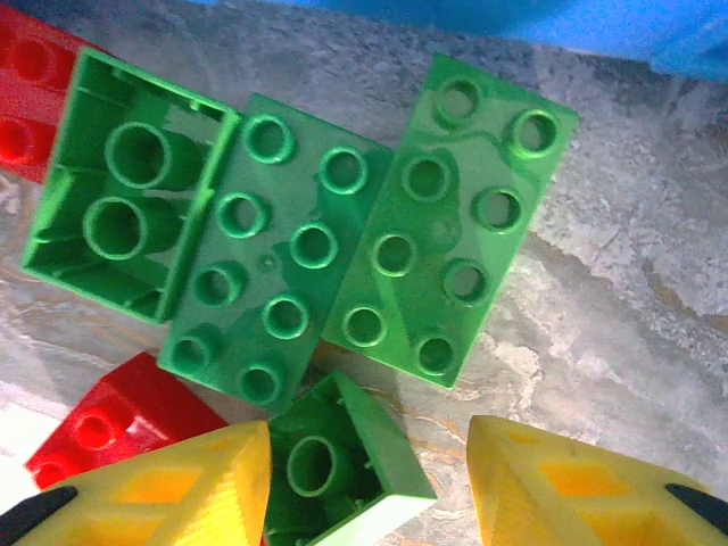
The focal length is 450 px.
If this photo were rotated 90 degrees counterclockwise, would the green brick @ (140, 145) be above or below the green lego @ (481, 148)?
below
Sliding the green brick @ (140, 145) straight sideways in the image until it meets the green lego @ (481, 148), which direction would it travel: left or right?
right
